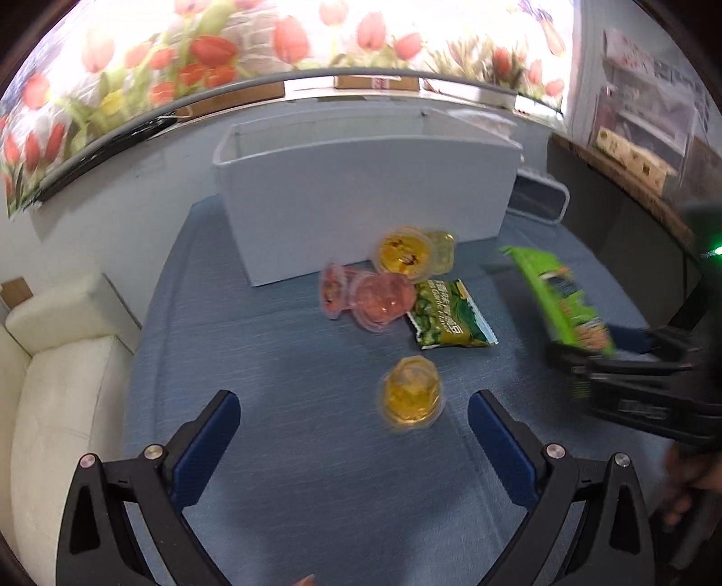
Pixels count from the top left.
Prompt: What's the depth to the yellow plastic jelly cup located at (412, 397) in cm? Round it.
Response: 16 centimetres

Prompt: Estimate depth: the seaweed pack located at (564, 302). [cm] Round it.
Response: 17 centimetres

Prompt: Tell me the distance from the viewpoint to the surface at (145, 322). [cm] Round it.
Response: 22 centimetres

